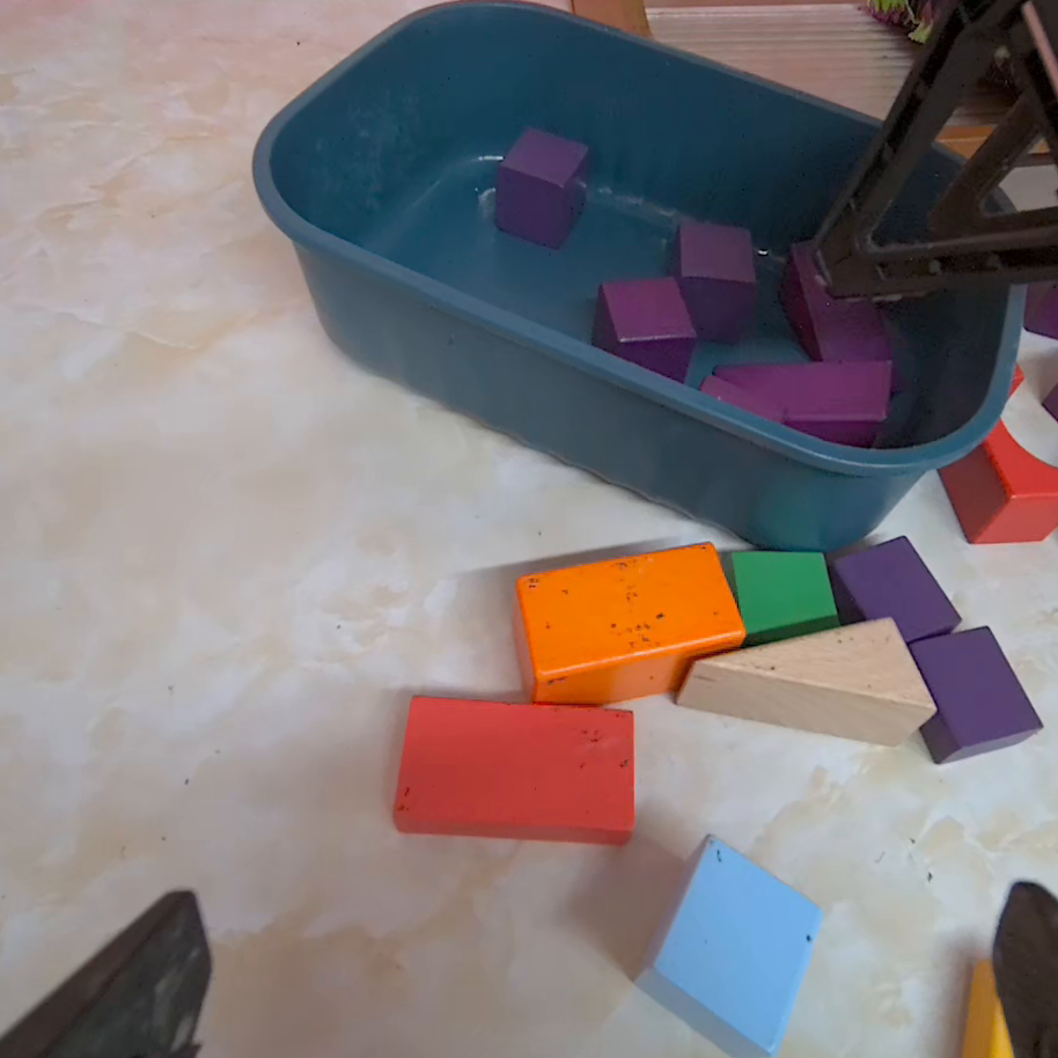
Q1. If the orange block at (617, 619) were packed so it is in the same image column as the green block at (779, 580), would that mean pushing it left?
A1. No.

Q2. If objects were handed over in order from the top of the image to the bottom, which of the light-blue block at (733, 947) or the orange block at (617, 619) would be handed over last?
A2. The light-blue block.

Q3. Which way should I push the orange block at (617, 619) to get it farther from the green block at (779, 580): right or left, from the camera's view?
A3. Left.

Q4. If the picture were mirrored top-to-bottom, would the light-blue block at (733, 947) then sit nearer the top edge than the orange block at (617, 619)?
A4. Yes.

